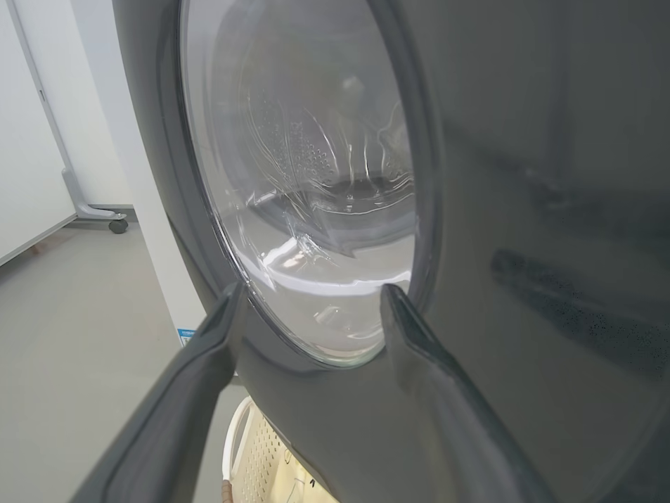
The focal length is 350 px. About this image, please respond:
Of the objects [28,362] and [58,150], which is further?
[58,150]

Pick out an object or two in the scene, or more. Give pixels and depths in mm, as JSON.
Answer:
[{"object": "caster", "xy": [118, 225], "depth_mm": 1163}]

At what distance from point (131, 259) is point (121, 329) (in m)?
0.326

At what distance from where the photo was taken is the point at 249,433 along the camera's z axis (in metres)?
0.432

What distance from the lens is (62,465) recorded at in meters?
0.503

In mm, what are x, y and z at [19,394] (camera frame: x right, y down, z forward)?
(-597, 272, 607)

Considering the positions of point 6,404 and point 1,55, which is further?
point 1,55

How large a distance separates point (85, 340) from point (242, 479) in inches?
21.95

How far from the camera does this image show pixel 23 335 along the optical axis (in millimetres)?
742

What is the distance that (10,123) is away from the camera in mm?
902

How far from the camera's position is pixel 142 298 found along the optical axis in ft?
2.795

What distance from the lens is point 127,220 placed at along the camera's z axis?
1.218 m

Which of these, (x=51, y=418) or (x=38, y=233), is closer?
(x=51, y=418)

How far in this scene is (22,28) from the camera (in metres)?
0.901

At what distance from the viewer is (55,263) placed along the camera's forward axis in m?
1.002

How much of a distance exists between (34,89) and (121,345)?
88.0cm

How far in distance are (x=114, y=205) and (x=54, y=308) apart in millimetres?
512

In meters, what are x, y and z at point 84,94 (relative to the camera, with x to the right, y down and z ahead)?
(-0.775, -0.485, 0.995)
